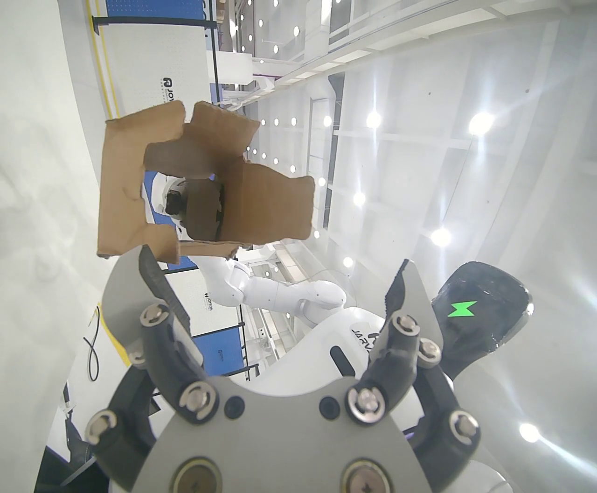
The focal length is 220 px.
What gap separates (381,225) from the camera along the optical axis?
478.1 cm

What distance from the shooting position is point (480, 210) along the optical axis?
341.6cm

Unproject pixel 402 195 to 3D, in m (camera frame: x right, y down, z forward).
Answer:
(2.304, -1.084, 4.320)

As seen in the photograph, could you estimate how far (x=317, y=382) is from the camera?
1.280ft

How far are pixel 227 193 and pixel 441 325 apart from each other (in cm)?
52.8

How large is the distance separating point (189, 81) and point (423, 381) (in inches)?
122.50

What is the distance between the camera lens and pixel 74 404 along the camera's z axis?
3.384 ft

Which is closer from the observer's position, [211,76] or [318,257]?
[211,76]

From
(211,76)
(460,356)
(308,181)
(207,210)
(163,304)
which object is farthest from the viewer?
(211,76)

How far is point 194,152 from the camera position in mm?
145

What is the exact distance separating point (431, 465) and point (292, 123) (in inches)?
295.20

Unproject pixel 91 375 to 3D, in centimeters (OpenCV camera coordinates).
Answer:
(-120.5, 77.6, 130.0)

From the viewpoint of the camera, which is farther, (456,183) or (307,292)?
(456,183)

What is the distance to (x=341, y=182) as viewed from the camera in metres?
5.54

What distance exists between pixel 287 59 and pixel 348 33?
203.9 centimetres

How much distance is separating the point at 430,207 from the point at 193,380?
484.5 cm

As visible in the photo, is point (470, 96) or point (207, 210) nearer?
point (207, 210)

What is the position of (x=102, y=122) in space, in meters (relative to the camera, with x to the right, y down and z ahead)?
(-1.853, -1.305, 2.136)

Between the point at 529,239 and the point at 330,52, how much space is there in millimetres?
5076

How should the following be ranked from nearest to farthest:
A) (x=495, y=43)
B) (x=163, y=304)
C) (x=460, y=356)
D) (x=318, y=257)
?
(x=163, y=304)
(x=460, y=356)
(x=495, y=43)
(x=318, y=257)

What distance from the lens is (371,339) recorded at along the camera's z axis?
40.8cm

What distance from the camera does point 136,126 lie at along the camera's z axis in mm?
108

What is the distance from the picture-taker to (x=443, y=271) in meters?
4.00
